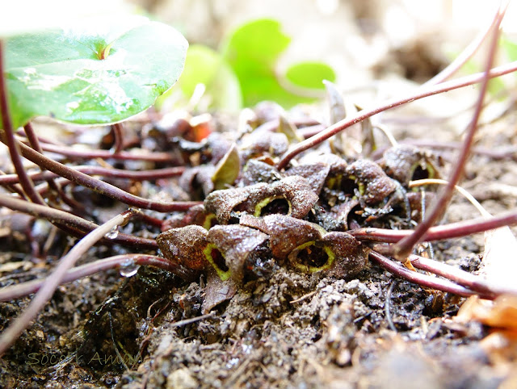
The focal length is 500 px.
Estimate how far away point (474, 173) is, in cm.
20.0
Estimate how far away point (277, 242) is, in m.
0.125
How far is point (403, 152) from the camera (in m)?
0.150
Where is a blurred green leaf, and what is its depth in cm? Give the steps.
Pixel: (262, 64)
Edges: (233, 33), (307, 102)
Size in the image = √((307 − 233)² + (102 − 33)²) = 101 px
True size ≈ 4.9 cm
Depth = focal length × true size / size in the image = 500 × 4.9 / 101 = 24.3 cm
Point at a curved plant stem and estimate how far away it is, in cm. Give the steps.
Pixel: (460, 164)
Edges: (405, 258), (504, 9)
Size in the image = √((504 − 405)² + (258 − 9)²) = 268 px
True size ≈ 5.9 cm
Depth = focal length × true size / size in the image = 500 × 5.9 / 268 = 11.0 cm
